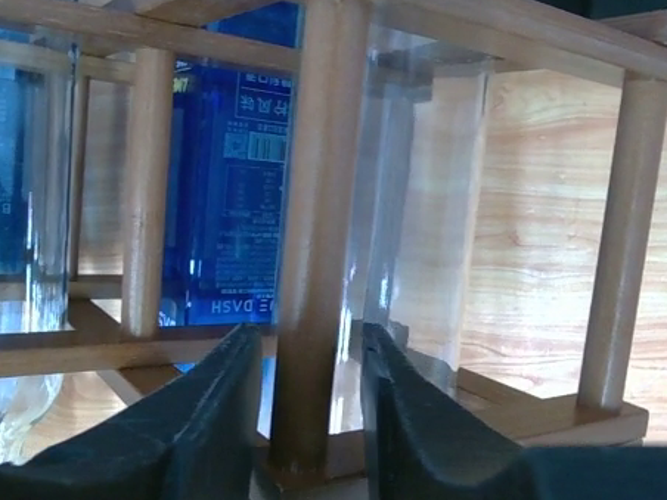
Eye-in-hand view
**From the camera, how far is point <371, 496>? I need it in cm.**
12.3 cm, roughly.

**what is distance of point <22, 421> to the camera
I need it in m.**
Looks like 0.246 m.

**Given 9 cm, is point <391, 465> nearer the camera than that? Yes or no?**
yes

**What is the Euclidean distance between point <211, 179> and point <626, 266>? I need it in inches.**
It's about 6.3 in.

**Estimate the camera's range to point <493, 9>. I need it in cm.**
13.5 cm or so.

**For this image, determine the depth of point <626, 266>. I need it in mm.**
183 mm.

